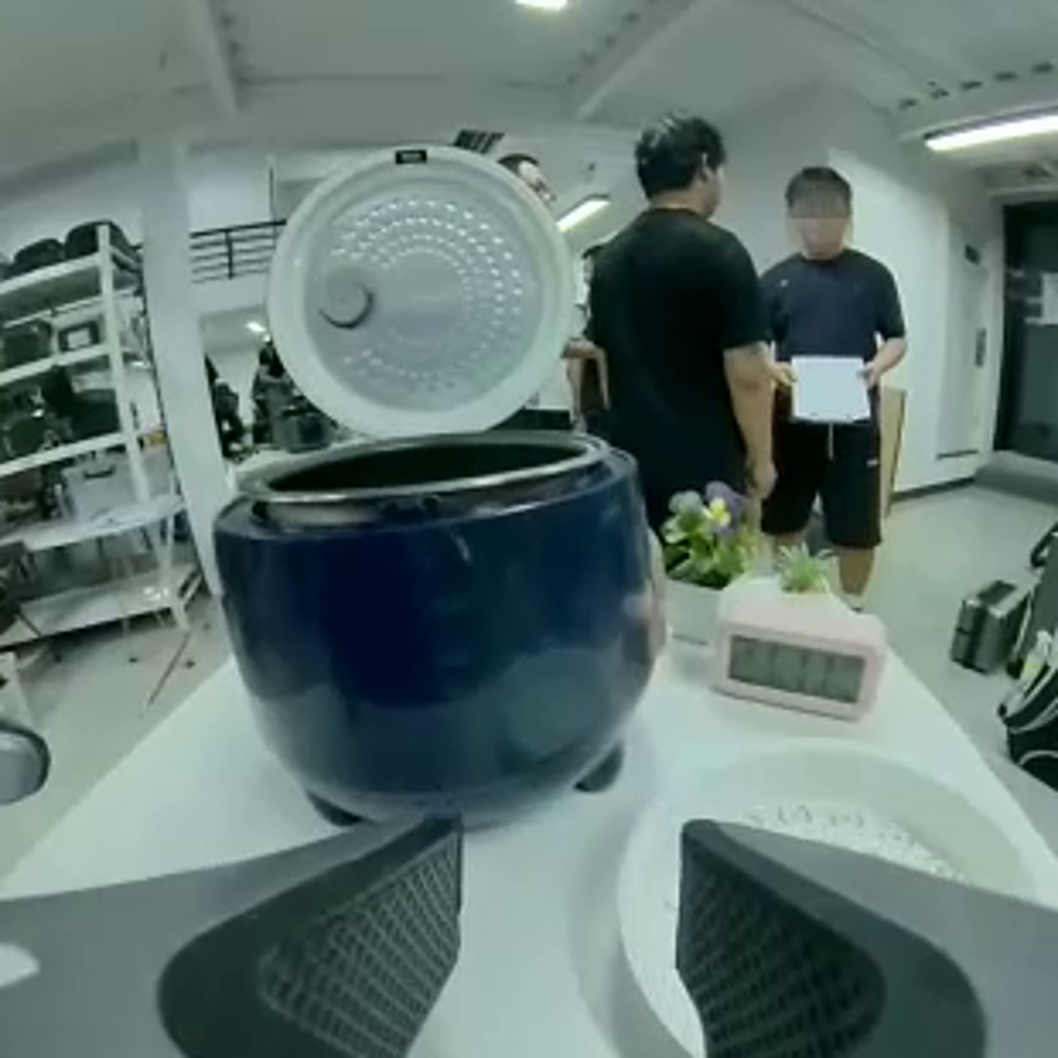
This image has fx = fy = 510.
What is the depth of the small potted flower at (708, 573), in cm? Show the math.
True size ≈ 14.8 cm
Edges: (708, 486), (708, 639)
Apparent size = 639 − 486 = 153 px
Depth = focal length × true size / apparent size = 510 × 14.8 / 153 = 49.3 cm
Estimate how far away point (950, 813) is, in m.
0.249
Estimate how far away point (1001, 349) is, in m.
3.621
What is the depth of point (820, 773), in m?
0.301
